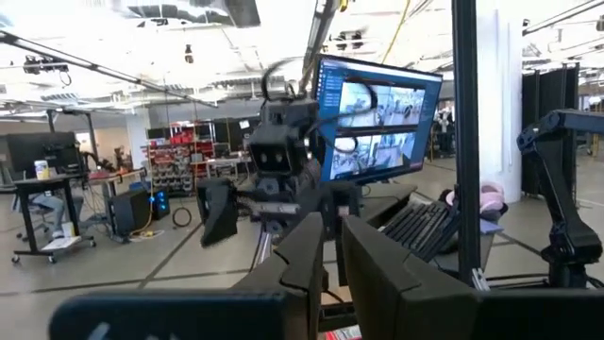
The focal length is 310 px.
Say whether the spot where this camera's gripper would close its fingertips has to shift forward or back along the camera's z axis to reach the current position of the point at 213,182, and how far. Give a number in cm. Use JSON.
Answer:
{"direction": "forward", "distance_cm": 22.7}

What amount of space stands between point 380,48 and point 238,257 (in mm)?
3481

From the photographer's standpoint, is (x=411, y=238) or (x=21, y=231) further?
(x=21, y=231)

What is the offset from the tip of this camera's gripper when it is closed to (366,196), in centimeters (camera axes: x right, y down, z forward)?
(23.3, 7.6, 109.4)

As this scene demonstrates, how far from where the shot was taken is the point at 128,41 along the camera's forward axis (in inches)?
163.58

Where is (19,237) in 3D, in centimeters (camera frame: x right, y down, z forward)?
(-379.2, 86.0, 402.1)

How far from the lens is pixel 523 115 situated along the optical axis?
9.084 ft

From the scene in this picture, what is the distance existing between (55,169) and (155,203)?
150.2 cm

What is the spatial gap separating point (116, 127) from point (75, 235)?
201.5 cm

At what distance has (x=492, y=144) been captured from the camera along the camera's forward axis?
294.0 centimetres

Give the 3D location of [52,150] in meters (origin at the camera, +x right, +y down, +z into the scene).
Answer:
(-2.843, -0.249, 3.406)

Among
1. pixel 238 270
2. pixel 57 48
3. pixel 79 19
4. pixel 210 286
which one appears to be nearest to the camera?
pixel 210 286

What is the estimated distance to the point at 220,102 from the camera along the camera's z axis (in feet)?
17.40

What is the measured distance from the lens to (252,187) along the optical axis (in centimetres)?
34.7

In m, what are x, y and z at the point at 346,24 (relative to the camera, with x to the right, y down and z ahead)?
(0.563, -1.988, 4.072)

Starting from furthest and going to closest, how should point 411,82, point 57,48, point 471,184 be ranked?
point 57,48
point 411,82
point 471,184

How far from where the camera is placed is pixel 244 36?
4.24m

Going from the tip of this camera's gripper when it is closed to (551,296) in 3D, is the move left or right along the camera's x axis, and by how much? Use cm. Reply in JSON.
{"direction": "right", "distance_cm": 1.8}

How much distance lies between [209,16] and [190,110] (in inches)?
93.48

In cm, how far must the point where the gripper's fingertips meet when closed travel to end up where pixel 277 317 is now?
7.6

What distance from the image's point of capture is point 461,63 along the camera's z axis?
596mm

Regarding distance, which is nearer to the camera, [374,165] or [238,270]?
[374,165]

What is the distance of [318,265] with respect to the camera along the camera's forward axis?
76 mm

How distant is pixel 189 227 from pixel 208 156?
1598 mm

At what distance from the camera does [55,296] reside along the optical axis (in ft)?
8.65

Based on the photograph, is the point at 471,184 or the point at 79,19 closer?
the point at 471,184

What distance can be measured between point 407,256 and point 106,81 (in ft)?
19.74
